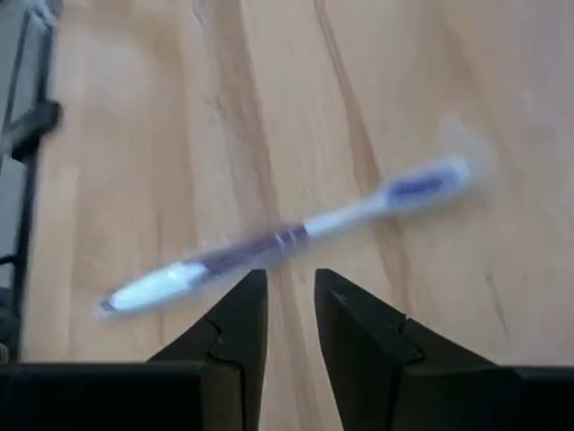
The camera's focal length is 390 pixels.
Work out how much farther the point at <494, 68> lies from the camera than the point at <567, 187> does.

2.3 centimeters

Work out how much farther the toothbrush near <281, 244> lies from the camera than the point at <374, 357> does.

10.6 centimeters

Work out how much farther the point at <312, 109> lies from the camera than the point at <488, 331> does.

5.8 centimeters

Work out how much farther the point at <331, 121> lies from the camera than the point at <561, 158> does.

4.3 centimeters

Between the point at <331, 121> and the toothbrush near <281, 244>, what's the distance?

6.4 centimeters

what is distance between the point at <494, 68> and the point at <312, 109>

7.7 centimeters

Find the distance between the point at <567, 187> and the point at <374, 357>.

11.3 centimeters

